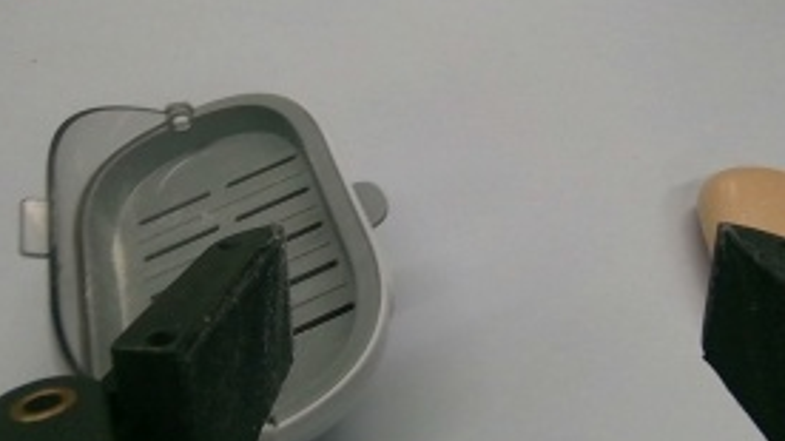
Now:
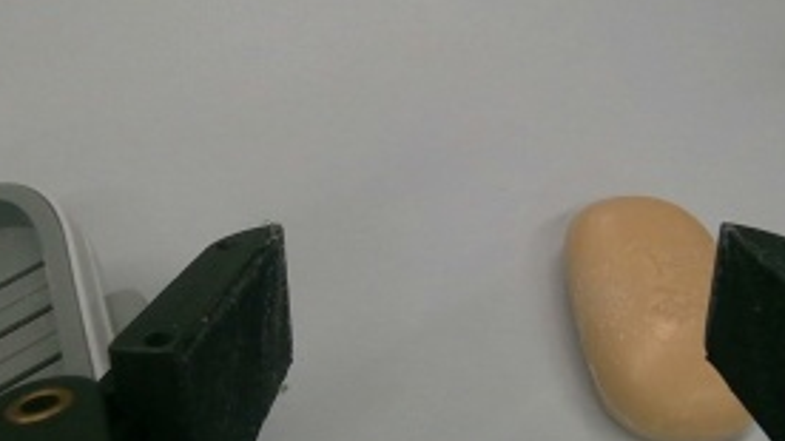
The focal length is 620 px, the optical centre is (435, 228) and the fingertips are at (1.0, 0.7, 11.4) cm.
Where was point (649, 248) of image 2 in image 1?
[779, 212]
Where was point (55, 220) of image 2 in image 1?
[311, 122]
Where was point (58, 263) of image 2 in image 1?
[318, 153]
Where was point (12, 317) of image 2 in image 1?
[267, 197]
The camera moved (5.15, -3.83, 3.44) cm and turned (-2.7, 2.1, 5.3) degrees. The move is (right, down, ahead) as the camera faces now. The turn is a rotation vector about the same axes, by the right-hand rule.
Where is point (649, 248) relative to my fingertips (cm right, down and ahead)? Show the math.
Same point in image 1: (779, 212)
Lens distortion: small
Without the rotation = (779, 212) rotated by (2.7, -2.1, -5.3) degrees = (747, 153)
Disparity in x = 747 - 649 = 98 px
Pixels from centre = 747 - 435 = 312 px
Depth = (focal length * move right - pixels from centre * move ahead) / disparity = (620 * 5.15 - 312 * 3.44) / 98 = (3193 - 1073.28) / 98 = 2119.72 / 98 = 21.6 cm
Right of the camera = (x - centre x) * depth / focal length = (649 - 435) * 21.6 / 620 = 7.5 cm
Down from the camera = (y - centre y) * depth / focal length = (248 - 228) * 21.6 / 620 = 0.7 cm
Offset = (right, down, depth) - fingertips = (7.5, 0.7, 21.6) - (1.0, 0.7, 11.4) = (6.5, 0.0, 10.2) cm
Is that point where the fingertips would close? no
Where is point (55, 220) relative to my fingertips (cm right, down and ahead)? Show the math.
Same point in image 1: (311, 122)
Lens distortion: small
Without the rotation = (311, 122) rotated by (2.7, -2.1, -5.3) degrees = (275, 104)
Disparity in x = 275 - 55 = 220 px
Pixels from centre = 275 - 435 = -160 px
Depth = (focal length * move right - pixels from centre * move ahead) / disparity = (620 * 5.15 - (-160) * 3.44) / 220 = (3193 - (-550.4)) / 220 = 3743.4 / 220 = 17.0 cm
Right of the camera = (x - centre x) * depth / focal length = (55 - 435) * 17.0 / 620 = -10.4 cm
Down from the camera = (y - centre y) * depth / focal length = (220 - 228) * 17.0 / 620 = -0.2 cm
Offset = (right, down, depth) - fingertips = (-10.4, -0.2, 17.0) - (1.0, 0.7, 11.4) = (-11.4, -0.9, 5.6) cm
Is that point where the fingertips would close? no
